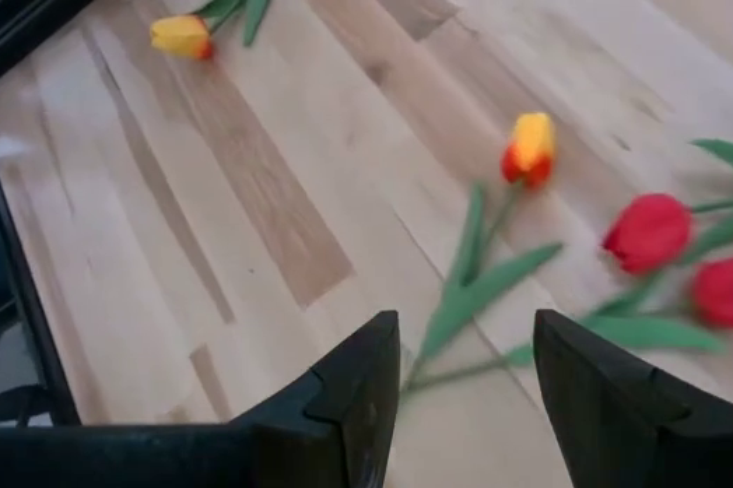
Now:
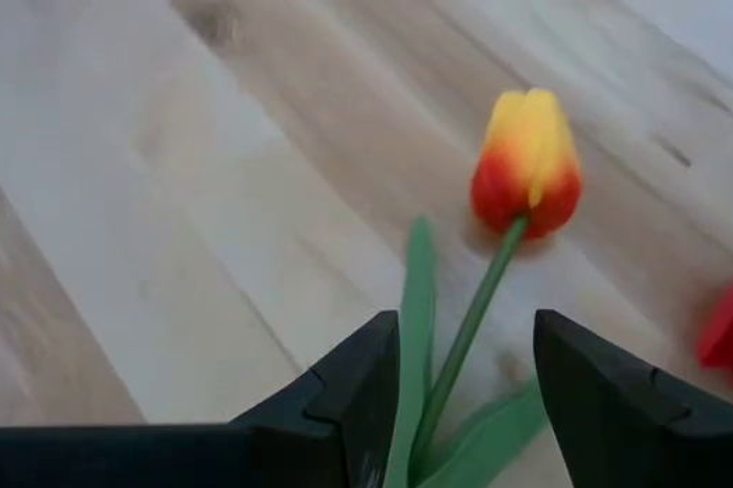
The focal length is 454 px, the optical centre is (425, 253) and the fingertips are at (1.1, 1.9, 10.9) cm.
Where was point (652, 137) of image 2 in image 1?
[608, 134]
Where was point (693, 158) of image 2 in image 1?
[631, 146]
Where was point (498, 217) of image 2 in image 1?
[512, 178]
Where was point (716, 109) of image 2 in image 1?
[650, 117]
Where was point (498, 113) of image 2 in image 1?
[514, 127]
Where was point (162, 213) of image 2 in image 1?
[358, 174]
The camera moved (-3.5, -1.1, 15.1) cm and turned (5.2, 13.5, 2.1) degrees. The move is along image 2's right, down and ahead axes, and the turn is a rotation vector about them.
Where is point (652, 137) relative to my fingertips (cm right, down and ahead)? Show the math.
Same point in image 1: (608, 134)
Lens distortion: small
With the camera's turn undone = (608, 134) rotated by (-5.2, -13.5, -2.1) degrees = (487, 179)
Parallax in x = 487 - 652 = -165 px
Pixels from centre = 487 - 425 = 62 px
Depth = (focal length × move right - pixels from centre × move ahead) / parallax = (454 × (-3.5) - 62 × 15.1) / (-165) = (-1589 - 936.2) / (-165) = -2525.2 / (-165) = 15.3 cm
Right of the camera = (x - centre x) × depth / focal length = (652 - 425) × 15.3 / 454 = 7.7 cm
Down from the camera = (y - centre y) × depth / focal length = (137 - 253) × 15.3 / 454 = -3.9 cm
From the fingertips = (right, down, depth) - fingertips = (7.7, -3.9, 15.3) - (1.1, 1.9, 10.9) = (6.6, -5.8, 4.4) cm
Between the fingers? no
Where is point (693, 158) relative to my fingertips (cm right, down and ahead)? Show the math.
Same point in image 1: (631, 146)
Lens distortion: small
With the camera's turn undone = (631, 146) rotated by (-5.2, -13.5, -2.1) degrees = (507, 190)
Parallax in x = 507 - 693 = -186 px
Pixels from centre = 507 - 425 = 82 px
Depth = (focal length × move right - pixels from centre × move ahead) / parallax = (454 × (-3.5) - 82 × 15.1) / (-186) = (-1589 - 1238.2) / (-186) = -2827.2 / (-186) = 15.2 cm
Right of the camera = (x - centre x) × depth / focal length = (693 - 425) × 15.2 / 454 = 9.0 cm
Down from the camera = (y - centre y) × depth / focal length = (158 - 253) × 15.2 / 454 = -3.2 cm
From the fingertips = (right, down, depth) - fingertips = (9.0, -3.2, 15.2) - (1.1, 1.9, 10.9) = (7.9, -5.1, 4.3) cm
Between the fingers? no
